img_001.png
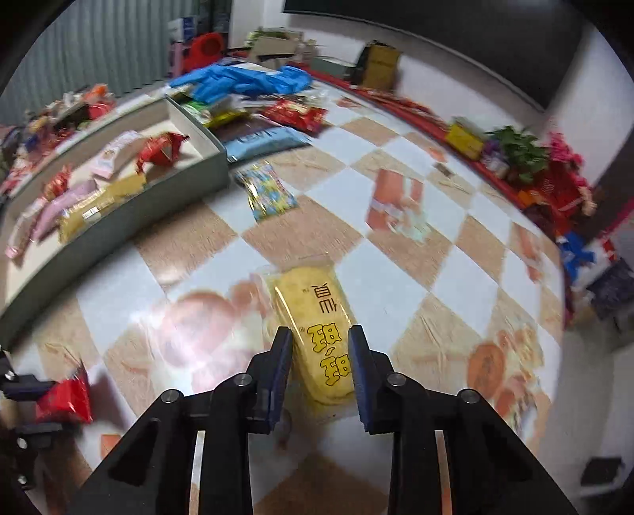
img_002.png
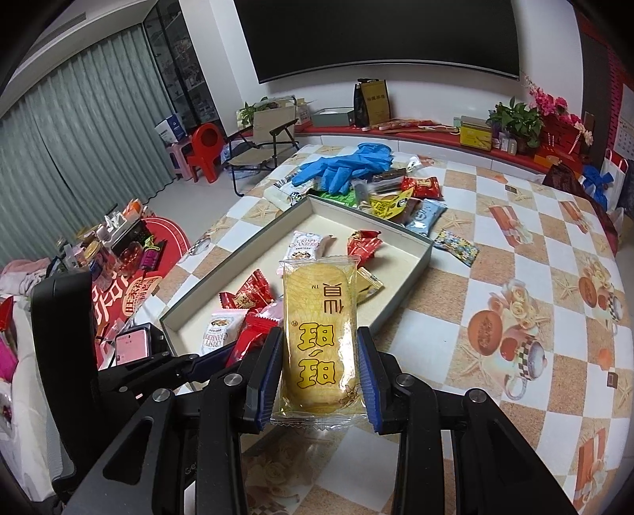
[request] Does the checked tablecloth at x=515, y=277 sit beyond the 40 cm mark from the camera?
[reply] no
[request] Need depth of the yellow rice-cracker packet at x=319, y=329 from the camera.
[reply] approximately 11.4 cm
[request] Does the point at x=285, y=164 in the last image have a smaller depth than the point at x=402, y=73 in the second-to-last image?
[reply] yes
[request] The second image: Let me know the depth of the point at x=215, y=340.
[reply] approximately 23.7 cm
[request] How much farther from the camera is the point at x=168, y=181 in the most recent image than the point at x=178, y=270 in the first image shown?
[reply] 230.5 cm
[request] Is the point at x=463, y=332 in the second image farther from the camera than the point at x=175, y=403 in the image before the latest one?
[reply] yes
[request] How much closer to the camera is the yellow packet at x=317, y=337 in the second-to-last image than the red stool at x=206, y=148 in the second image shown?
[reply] 171.1 cm
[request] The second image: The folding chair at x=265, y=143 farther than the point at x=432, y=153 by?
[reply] approximately 48.6 cm
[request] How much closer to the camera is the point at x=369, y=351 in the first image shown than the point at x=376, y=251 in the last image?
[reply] 20.7 cm
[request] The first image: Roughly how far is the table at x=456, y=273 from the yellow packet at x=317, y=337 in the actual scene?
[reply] approximately 13.2 cm
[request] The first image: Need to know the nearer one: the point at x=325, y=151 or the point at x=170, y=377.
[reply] the point at x=170, y=377
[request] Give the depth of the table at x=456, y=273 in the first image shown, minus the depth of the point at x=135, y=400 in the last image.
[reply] 7.4 cm
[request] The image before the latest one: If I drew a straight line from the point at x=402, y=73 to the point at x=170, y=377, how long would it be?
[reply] approximately 162.2 cm
